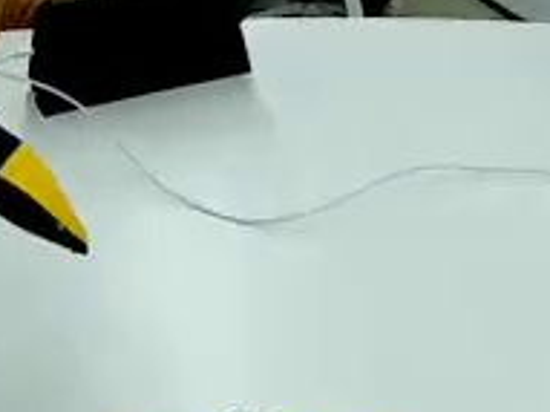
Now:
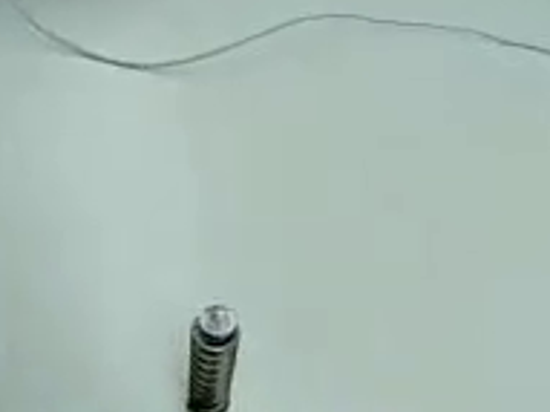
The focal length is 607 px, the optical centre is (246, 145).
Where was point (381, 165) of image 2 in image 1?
[468, 322]
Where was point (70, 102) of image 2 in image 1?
[186, 258]
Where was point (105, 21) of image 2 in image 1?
[213, 171]
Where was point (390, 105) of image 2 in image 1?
[477, 259]
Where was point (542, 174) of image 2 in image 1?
out of view
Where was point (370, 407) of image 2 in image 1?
out of view
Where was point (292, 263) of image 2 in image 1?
out of view
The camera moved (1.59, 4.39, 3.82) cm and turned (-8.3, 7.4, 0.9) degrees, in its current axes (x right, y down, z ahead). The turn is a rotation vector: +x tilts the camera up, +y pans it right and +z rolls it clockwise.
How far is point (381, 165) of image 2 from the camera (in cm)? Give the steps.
In image 1: (468, 322)
Lens distortion: too large to triangulate
Depth: about 33.9 cm
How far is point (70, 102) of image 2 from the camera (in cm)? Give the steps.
In image 1: (186, 258)
Lens distortion: too large to triangulate
Depth: about 35.5 cm
